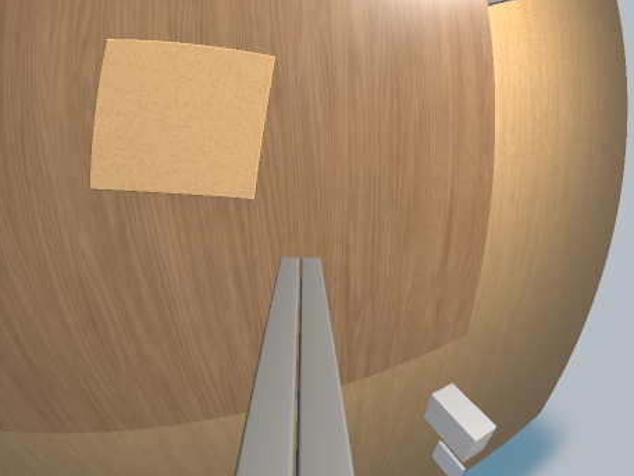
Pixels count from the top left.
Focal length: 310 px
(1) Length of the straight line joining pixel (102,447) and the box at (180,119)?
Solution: 190.1cm
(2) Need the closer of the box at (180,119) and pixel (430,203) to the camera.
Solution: the box at (180,119)
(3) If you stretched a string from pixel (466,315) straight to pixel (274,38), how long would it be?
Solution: 44.0cm
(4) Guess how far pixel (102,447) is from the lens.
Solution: 115.6cm
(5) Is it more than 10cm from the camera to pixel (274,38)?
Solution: yes
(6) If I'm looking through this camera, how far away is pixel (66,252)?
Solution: 21.1cm
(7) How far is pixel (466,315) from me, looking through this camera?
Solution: 43.3cm
